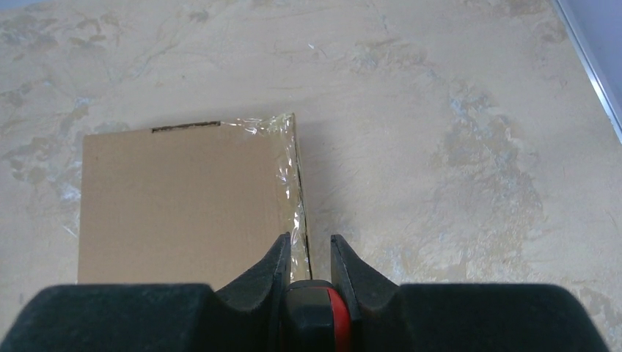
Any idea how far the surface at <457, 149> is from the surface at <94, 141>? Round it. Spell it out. Thirty-four centimetres.
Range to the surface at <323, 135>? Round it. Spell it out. Thirty-four centimetres.
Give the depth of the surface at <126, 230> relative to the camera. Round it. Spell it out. Twenty-six centimetres.
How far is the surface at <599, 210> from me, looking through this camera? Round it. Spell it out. Thirty-two centimetres.
